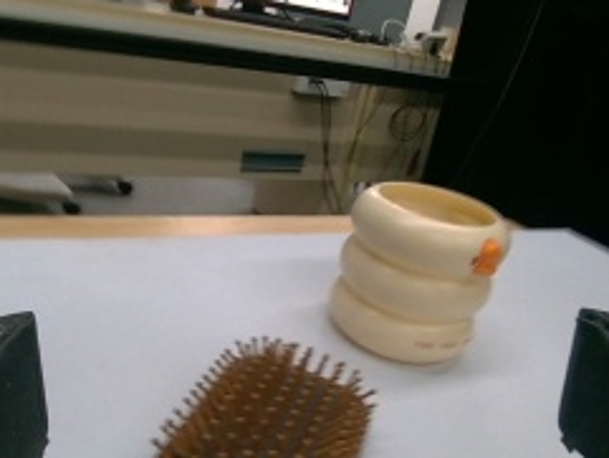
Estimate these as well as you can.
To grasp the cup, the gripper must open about 9.6 cm.
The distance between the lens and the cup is 32.5 cm.
